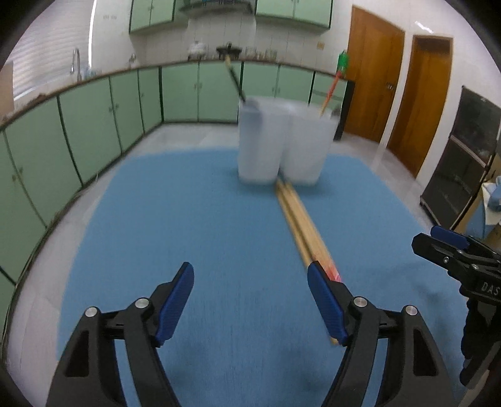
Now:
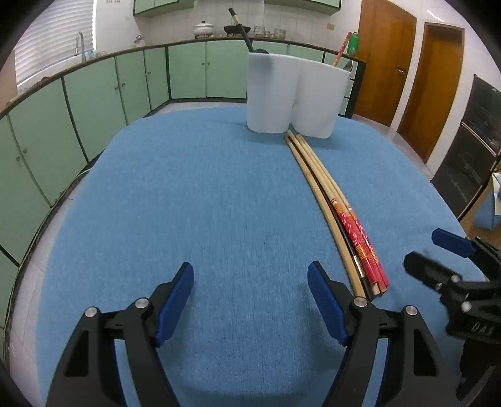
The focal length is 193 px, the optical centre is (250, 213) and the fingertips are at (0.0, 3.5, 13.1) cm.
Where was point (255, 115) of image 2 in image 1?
[245, 164]
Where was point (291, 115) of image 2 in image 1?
[280, 164]
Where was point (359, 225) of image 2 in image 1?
[339, 277]
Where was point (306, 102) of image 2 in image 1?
[294, 152]
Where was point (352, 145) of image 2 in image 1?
[338, 187]
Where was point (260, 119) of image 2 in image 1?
[251, 168]
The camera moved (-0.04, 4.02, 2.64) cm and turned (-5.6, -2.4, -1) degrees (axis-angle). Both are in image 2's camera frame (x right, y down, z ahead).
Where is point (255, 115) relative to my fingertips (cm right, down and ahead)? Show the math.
In image 1: (245, 164)
Lens distortion: too large to triangulate
Depth by eye ≈ 24.7 cm
Right of the camera ≈ 0.7 cm
Down from the camera ≈ -13.8 cm
From the fingertips = (right, down, depth) - fingertips = (0.7, -13.8, 24.7) - (0.0, 3.5, 13.1) = (0.7, -17.3, 11.6) cm
Between the fingers? no
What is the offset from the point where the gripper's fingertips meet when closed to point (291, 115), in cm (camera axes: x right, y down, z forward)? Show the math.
In image 1: (280, 164)
Lens distortion: too large to triangulate
Depth by eye ≈ 25.9 cm
Right of the camera ≈ 6.2 cm
Down from the camera ≈ -14.7 cm
From the fingertips = (right, down, depth) - fingertips = (6.2, -14.7, 25.9) - (0.0, 3.5, 13.1) = (6.2, -18.2, 12.8) cm
Between the fingers? no
